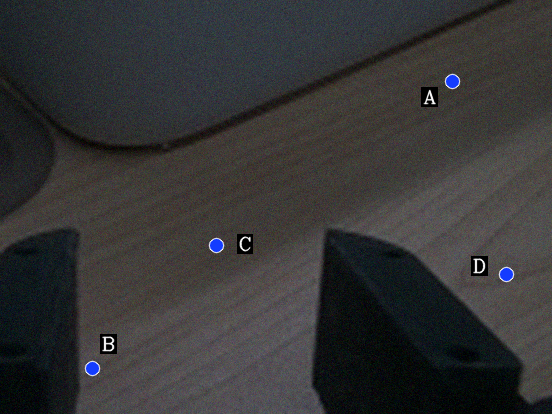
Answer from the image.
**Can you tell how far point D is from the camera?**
0.18 metres

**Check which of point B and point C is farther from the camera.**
Point C

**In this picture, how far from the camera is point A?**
0.23 metres

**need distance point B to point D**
0.09 metres

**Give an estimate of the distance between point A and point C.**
0.09 metres

